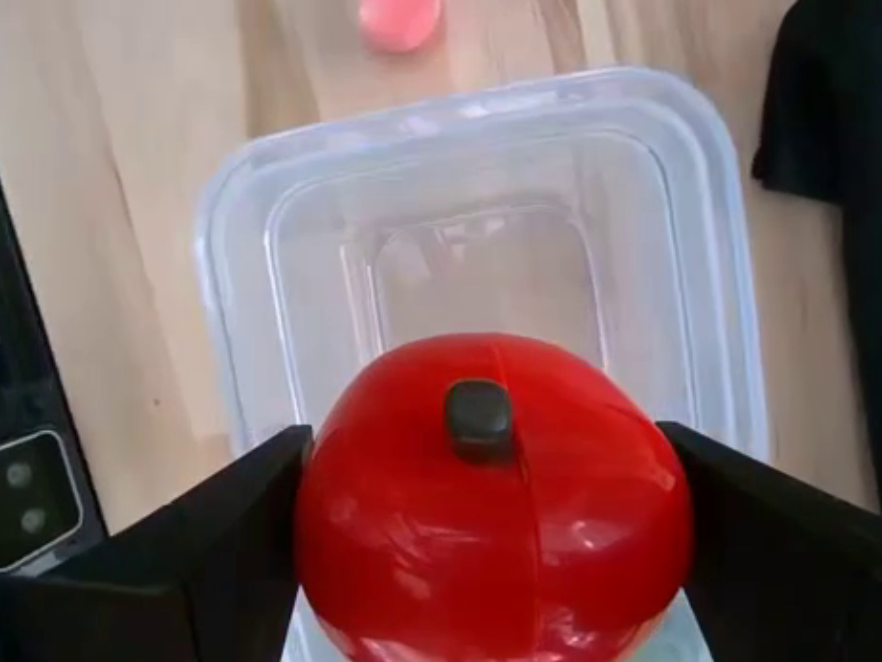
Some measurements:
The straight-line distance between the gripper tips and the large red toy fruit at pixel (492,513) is 0.035 m.
